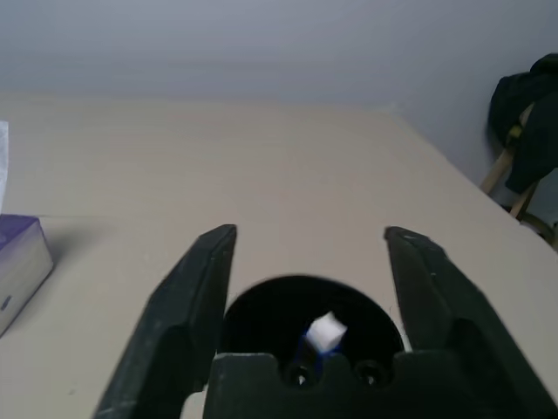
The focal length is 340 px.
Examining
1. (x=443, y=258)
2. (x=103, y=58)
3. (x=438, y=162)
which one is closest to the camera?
(x=443, y=258)

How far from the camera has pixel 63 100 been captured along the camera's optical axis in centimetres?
89.3

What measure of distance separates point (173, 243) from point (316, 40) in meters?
1.059

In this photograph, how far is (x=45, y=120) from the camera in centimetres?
74.2

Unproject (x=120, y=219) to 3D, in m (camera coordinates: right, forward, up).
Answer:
(-0.195, 0.432, -0.012)

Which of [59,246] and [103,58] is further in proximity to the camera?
[103,58]

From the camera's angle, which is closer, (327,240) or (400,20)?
(327,240)

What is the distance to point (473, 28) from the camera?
1236 mm

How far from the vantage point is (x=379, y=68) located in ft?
4.246

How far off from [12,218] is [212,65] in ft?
3.423

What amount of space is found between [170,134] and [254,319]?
0.603m

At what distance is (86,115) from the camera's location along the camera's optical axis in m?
0.791

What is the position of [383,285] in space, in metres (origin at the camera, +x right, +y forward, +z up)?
(0.111, 0.355, -0.078)

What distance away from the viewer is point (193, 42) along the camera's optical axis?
3.840 feet

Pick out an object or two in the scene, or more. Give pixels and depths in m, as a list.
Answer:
- pen [320,336]: 0.178 m

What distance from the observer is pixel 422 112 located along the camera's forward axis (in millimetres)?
1422

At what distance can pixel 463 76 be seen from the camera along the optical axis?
4.439ft

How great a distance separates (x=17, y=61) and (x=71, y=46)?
0.202 metres
